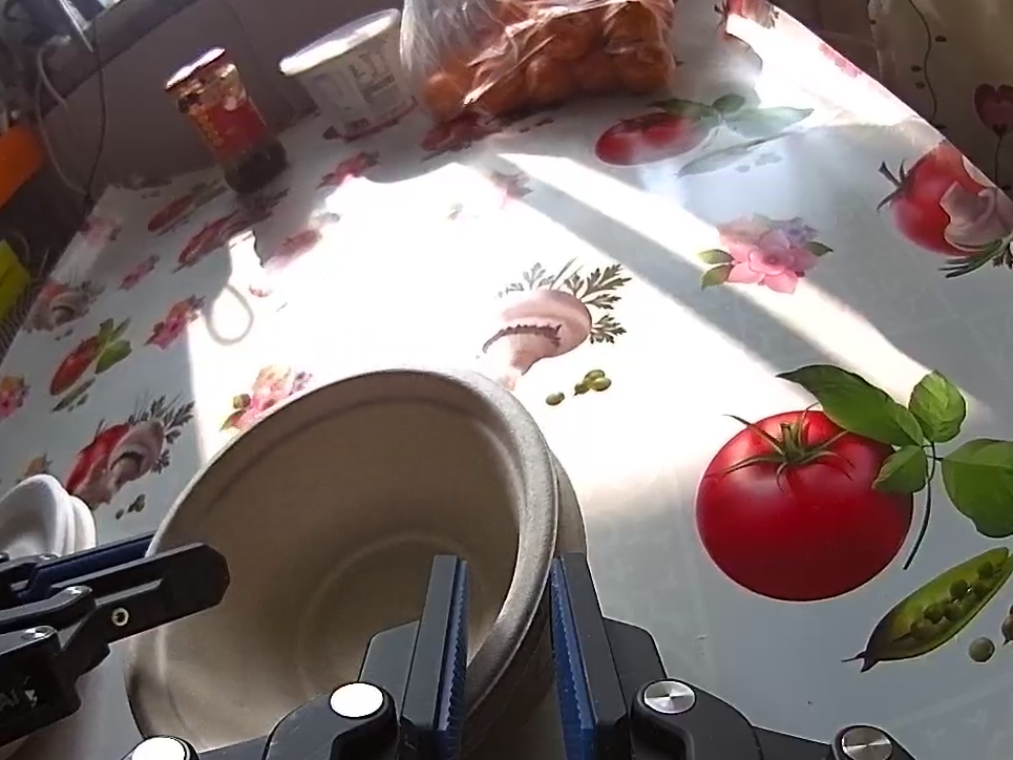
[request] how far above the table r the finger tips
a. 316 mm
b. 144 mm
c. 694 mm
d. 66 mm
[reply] d
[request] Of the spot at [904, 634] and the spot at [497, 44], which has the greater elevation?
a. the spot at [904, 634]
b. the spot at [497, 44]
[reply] b
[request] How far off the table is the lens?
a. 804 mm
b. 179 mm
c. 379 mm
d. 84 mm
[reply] b
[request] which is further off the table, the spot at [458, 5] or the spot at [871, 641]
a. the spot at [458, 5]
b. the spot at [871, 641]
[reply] a
